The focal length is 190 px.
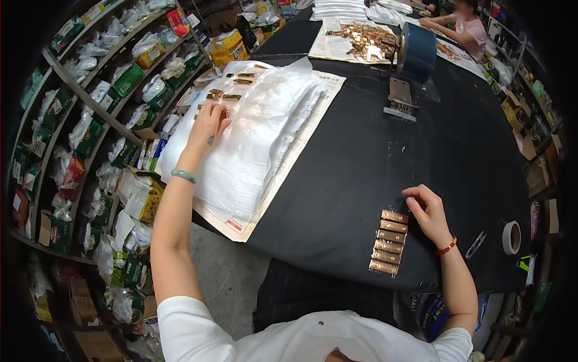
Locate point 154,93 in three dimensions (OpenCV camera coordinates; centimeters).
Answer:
(-97.9, -69.9, 95.2)

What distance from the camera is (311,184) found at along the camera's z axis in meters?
0.381

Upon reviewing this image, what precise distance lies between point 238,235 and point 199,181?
0.485 feet

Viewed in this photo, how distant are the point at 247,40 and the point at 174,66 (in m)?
0.782

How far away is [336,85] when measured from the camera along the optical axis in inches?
18.36

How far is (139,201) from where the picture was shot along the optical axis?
776 millimetres

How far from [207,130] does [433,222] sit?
0.460 metres

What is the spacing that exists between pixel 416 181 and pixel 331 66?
0.450 meters

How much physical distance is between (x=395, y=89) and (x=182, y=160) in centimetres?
59.7

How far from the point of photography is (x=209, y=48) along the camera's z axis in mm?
1162

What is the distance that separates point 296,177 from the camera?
0.392 m

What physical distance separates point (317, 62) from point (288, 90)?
0.318 metres

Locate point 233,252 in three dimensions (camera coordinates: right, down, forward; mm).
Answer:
(-348, 397, 1090)

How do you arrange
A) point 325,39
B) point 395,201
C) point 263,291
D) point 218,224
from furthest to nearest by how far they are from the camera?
point 325,39 → point 263,291 → point 218,224 → point 395,201

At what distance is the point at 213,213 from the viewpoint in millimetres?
380

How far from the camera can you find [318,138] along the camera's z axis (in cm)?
41.7

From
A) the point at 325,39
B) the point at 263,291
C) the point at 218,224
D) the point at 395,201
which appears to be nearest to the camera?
the point at 395,201

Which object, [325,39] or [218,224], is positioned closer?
[218,224]

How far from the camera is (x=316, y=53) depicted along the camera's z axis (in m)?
0.546

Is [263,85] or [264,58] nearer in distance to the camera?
[263,85]

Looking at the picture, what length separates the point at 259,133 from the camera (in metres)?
0.345

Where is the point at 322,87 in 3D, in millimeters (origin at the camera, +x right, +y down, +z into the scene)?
(94, -278, 447)
